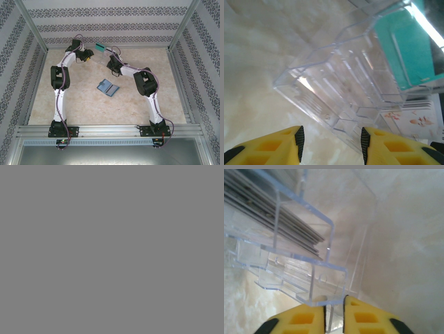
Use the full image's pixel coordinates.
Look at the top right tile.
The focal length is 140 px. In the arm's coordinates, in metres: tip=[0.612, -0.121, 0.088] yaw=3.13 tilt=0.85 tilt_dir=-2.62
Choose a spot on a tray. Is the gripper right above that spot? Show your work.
Tray: pixel (337, 90)
Spot straight below the gripper: (289, 113)
Offset right in the image ≈ 0.068 m
Offset up in the image ≈ 0.021 m
Image right, in the arm's axes = (cos(yaw), sin(yaw)) = (cos(3.13), sin(3.13)) = (-1.000, 0.012)
Image up, in the arm's axes = (-sin(yaw), cos(yaw)) = (-0.012, -1.000)
Move = offset right × image right + offset up × image up = 0.068 × (-1.000, 0.012) + 0.021 × (-0.012, -1.000) = (-0.068, -0.020) m
Target = tip + move = (0.612, -0.121) + (-0.068, -0.020) = (0.544, -0.141) m
Length of the move = √((-0.068)² + (-0.020)²) = 0.071 m
Lined up (within 0.02 m)? 0.071 ≥ 0.02, so no
